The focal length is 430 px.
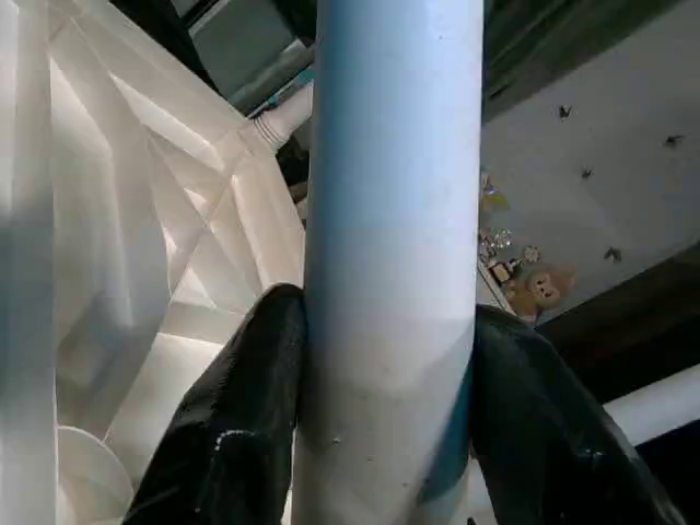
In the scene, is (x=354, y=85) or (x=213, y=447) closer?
(x=213, y=447)

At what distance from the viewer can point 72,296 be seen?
227mm

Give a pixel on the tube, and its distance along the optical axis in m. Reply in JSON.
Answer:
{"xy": [394, 219], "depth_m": 0.081}

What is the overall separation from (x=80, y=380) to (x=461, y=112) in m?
0.206

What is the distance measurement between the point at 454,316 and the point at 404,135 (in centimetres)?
3.6

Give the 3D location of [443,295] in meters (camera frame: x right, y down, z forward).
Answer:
(0.018, 0.005, 0.083)

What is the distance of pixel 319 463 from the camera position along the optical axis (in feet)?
0.281

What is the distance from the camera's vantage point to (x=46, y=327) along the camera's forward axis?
0.647ft

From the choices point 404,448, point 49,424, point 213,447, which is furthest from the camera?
point 49,424

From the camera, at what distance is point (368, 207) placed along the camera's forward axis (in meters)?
0.082

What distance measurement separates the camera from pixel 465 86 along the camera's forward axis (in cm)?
8.7

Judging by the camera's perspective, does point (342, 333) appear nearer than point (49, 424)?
Yes

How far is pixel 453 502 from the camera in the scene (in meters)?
0.086

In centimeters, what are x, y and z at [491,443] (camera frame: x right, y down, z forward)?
(2.7, 3.3, 8.3)

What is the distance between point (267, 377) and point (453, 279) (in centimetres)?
4.0

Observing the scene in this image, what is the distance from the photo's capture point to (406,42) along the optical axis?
83 millimetres

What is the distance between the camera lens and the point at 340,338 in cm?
8.4

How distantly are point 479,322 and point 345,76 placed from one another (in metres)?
0.058
